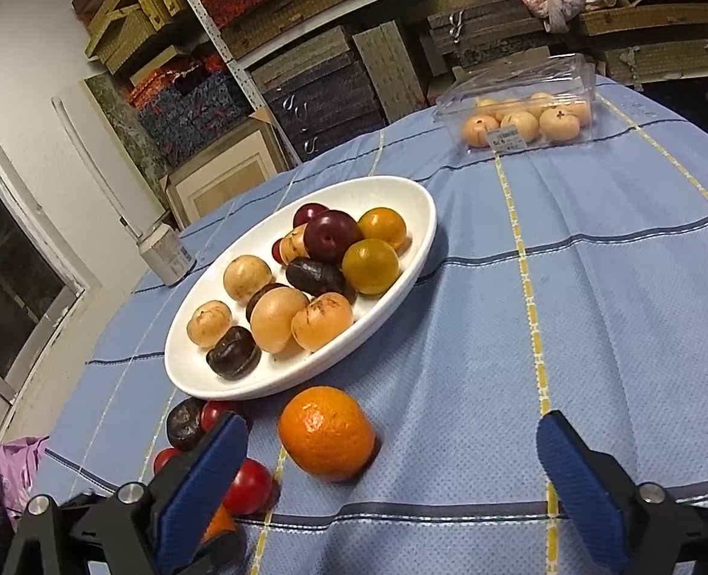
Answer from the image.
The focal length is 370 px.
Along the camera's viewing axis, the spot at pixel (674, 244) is 167 mm out.
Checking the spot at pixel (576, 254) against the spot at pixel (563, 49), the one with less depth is the spot at pixel (576, 254).
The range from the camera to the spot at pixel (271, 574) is 148 mm.
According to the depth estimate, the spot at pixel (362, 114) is 1302 mm from the camera.
